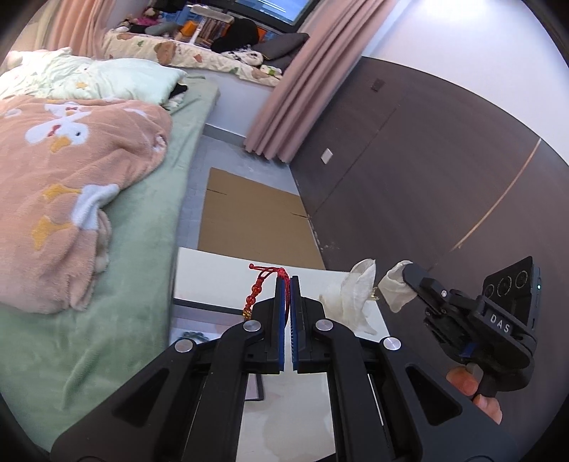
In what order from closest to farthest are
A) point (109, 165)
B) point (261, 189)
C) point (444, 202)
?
1. point (109, 165)
2. point (444, 202)
3. point (261, 189)

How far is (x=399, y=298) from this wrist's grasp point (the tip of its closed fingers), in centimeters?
10.5

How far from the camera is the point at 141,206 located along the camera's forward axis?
0.343 meters

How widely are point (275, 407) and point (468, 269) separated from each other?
2.400ft

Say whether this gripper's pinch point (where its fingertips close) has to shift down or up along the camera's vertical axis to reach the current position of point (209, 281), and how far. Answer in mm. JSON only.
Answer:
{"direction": "down", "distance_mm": 49}

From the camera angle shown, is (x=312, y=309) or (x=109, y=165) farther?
(x=109, y=165)

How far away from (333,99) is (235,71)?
799mm

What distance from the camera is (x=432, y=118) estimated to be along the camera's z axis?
76.1 centimetres

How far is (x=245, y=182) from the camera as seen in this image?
1415 mm

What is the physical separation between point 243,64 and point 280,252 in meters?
1.392

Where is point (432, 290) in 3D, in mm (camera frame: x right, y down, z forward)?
(116, 49, 138)

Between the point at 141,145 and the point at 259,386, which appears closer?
the point at 259,386

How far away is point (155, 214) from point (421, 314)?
888mm

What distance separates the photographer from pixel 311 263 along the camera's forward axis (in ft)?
3.893

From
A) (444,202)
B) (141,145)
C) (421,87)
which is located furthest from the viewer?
(421,87)

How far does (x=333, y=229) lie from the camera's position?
48.64 inches

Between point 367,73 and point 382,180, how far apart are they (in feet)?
2.966

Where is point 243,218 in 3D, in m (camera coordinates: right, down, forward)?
(-0.222, -0.054, 1.164)

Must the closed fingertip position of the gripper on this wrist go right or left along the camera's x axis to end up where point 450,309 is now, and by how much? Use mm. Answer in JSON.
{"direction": "right", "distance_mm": 137}

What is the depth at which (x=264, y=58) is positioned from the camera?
138.9 cm

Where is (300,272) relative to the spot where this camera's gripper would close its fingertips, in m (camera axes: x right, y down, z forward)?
(0.032, 0.055, 0.310)

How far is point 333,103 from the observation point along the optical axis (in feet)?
4.931

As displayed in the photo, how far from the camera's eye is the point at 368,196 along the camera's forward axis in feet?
3.465

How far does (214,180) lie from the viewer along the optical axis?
4.159 feet

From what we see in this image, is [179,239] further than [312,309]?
Yes

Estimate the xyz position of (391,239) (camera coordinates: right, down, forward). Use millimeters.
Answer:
(468, 50, 885)

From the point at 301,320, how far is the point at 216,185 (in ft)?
4.129
